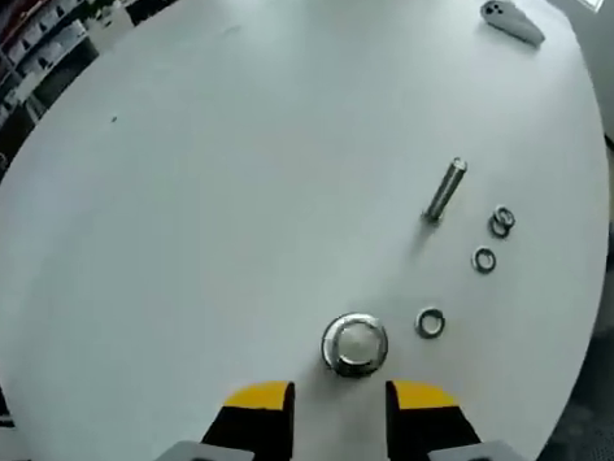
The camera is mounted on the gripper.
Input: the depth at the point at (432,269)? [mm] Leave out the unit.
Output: 167
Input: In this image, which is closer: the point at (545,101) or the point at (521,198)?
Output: point at (521,198)
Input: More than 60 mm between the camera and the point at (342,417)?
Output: yep
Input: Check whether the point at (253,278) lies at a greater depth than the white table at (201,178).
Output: nope
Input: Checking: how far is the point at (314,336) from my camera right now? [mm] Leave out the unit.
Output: 160
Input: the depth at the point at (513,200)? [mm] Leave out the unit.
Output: 179
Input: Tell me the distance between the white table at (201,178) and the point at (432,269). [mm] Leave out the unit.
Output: 197
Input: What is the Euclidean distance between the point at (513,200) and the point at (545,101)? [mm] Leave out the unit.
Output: 213
